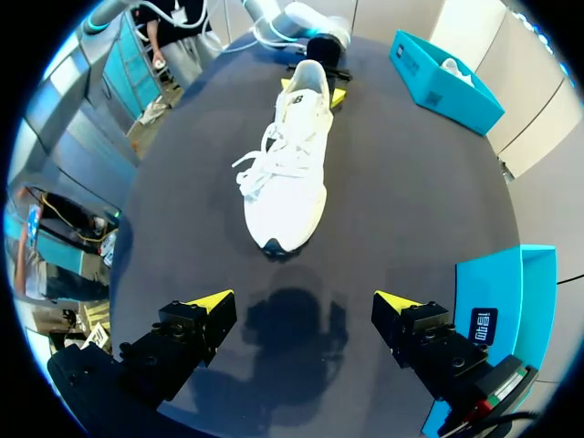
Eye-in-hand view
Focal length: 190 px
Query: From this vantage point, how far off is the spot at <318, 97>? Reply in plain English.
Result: Along the camera's viewing axis, the spot at <318, 97> is 23.4 centimetres out.
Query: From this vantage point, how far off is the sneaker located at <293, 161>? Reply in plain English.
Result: Along the camera's viewing axis, the sneaker located at <293, 161> is 20.2 centimetres out.
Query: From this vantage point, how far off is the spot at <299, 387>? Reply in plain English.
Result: Along the camera's viewing axis, the spot at <299, 387> is 19.6 centimetres out.
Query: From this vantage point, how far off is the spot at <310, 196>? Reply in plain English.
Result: Along the camera's viewing axis, the spot at <310, 196> is 21.0 centimetres out.
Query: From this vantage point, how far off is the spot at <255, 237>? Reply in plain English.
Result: Along the camera's viewing axis, the spot at <255, 237> is 21.2 centimetres out.
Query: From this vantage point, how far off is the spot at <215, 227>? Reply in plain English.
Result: Along the camera's viewing axis, the spot at <215, 227> is 26.1 centimetres out.
